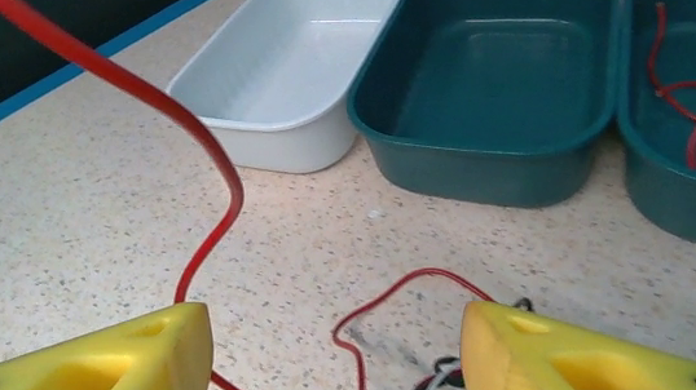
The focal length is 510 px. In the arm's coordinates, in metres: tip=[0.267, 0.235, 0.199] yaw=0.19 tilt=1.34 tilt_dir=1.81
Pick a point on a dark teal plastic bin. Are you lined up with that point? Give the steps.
Dark teal plastic bin: at (483, 96)
Where the gripper would land, going straight down: below the picture
Error right in the picture ≈ 0.086 m
Error up in the picture ≈ 0.288 m
Picture right, in the arm's axes = (cos(yaw), sin(yaw)) = (cos(0.19), sin(0.19)) = (0.982, 0.189)
Picture up, in the arm's axes = (-sin(yaw), cos(yaw)) = (-0.189, 0.982)
Move = error right × picture right + error up × picture up = 0.086 × (0.982, 0.189) + 0.288 × (-0.189, 0.982) = (0.030, 0.299) m
Goal = tip + move = (0.267, 0.235) + (0.030, 0.299) = (0.297, 0.534) m
Distance to move = √(0.030² + 0.299²) = 0.301 m
Lined up (within 0.02 m)? 0.301 ≥ 0.02, so no
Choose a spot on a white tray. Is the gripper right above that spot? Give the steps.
White tray: at (267, 83)
Where the gripper would land, going straight down: below the picture
Error right in the picture ≈ -0.105 m
Error up in the picture ≈ 0.374 m
Picture right, in the arm's axes = (cos(yaw), sin(yaw)) = (cos(0.19), sin(0.19)) = (0.982, 0.189)
Picture up, in the arm's axes = (-sin(yaw), cos(yaw)) = (-0.189, 0.982)
Move = error right × picture right + error up × picture up = -0.105 × (0.982, 0.189) + 0.374 × (-0.189, 0.982) = (-0.174, 0.347) m
Goal = tip + move = (0.267, 0.235) + (-0.174, 0.347) = (0.093, 0.582) m
Distance to move = √((-0.174)² + 0.347²) = 0.388 m
Lined up (within 0.02 m)? 0.388 ≥ 0.02, so no
